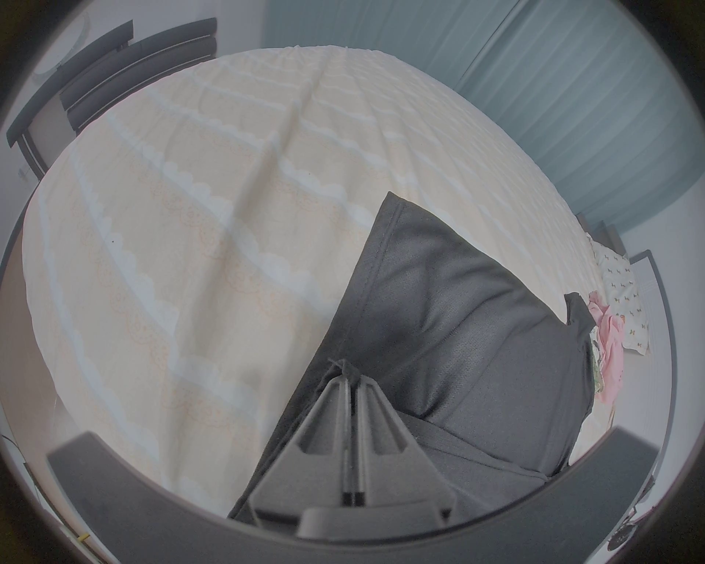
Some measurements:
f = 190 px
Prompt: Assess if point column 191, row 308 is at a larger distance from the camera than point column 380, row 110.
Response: No

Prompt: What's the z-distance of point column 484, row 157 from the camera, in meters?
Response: 0.303

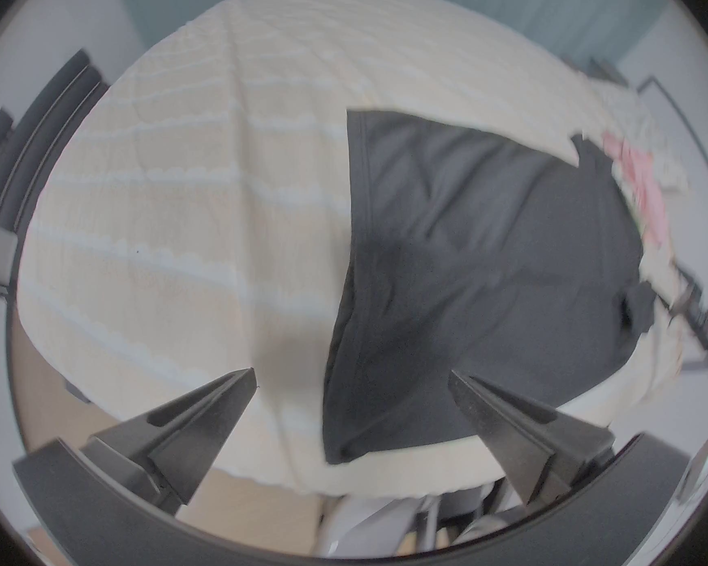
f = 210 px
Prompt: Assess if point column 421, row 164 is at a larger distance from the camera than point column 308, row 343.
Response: Yes

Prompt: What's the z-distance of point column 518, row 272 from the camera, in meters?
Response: 0.156

